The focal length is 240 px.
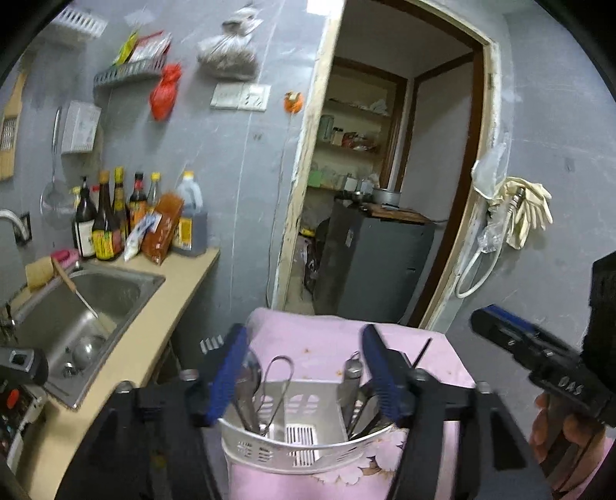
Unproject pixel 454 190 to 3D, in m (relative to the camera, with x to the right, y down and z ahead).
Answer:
(0.820, -0.420, 1.058)

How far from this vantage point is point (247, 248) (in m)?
0.761

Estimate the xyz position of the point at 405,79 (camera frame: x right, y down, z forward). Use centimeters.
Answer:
(88.0, -164.2, 143.7)

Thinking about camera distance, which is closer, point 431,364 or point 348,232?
point 431,364

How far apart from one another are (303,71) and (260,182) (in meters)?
0.384

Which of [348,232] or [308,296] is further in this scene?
[308,296]

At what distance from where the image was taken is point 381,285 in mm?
1287

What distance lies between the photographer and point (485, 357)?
706 millimetres

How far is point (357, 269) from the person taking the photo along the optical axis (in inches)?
47.92

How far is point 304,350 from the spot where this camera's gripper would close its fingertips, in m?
0.305

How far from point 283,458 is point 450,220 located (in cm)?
105.2

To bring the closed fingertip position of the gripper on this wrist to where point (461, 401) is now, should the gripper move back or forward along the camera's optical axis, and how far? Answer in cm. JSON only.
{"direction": "back", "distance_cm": 6.9}

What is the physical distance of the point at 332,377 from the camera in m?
0.374

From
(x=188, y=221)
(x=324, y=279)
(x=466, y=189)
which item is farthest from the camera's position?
(x=324, y=279)

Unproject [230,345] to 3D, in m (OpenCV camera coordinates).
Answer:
(-0.033, 0.035, 0.099)

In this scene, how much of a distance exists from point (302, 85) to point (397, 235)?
0.871m

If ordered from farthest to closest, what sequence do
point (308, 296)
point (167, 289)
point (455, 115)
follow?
point (308, 296)
point (455, 115)
point (167, 289)

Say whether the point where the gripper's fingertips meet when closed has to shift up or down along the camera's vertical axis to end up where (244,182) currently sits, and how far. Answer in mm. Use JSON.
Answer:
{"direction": "up", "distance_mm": 294}

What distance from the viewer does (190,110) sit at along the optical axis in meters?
0.545

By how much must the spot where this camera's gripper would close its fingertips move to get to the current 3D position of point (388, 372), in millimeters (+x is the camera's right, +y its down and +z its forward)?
(32, 5, -50)

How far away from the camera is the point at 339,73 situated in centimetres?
151.6

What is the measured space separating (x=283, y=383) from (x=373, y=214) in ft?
3.537

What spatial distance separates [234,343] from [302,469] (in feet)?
0.749

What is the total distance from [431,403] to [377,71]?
7.425ft

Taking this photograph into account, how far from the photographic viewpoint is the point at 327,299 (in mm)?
1531

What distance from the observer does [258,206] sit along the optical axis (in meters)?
0.707
